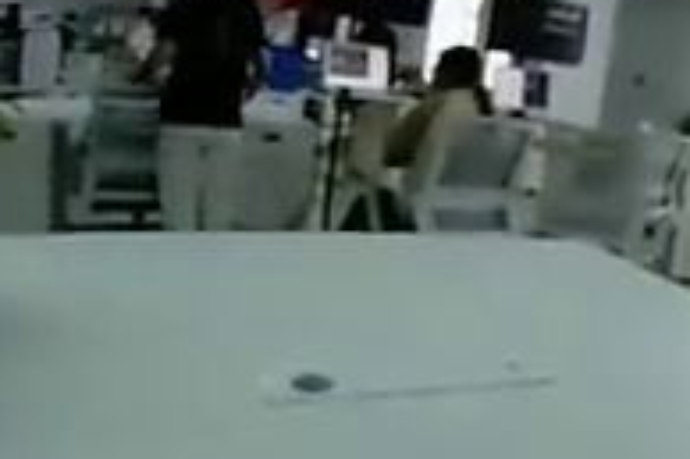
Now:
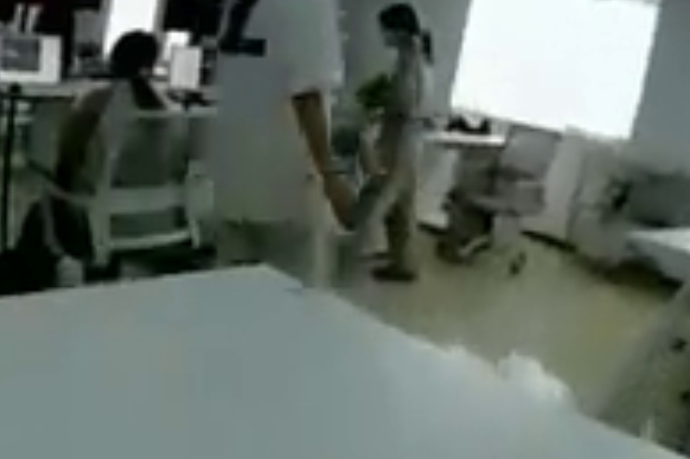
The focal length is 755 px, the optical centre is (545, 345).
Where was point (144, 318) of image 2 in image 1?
[470, 256]
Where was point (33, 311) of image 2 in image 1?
[365, 242]
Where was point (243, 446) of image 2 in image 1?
[554, 344]
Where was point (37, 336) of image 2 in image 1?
[368, 256]
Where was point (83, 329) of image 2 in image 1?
[412, 256]
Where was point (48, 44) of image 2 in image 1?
[375, 54]
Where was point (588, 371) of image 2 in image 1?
out of view
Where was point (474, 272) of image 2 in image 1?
out of view
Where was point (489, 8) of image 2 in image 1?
out of view
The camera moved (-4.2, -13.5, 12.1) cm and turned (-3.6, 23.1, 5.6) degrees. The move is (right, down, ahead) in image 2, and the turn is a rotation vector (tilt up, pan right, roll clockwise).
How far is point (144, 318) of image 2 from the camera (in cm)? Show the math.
In image 1: (470, 256)
Lens distortion: too large to triangulate
Depth by eye ~ 91.8 cm
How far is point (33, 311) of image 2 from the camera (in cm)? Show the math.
In image 1: (365, 242)
Lens distortion: too large to triangulate
Depth by eye ~ 84.7 cm
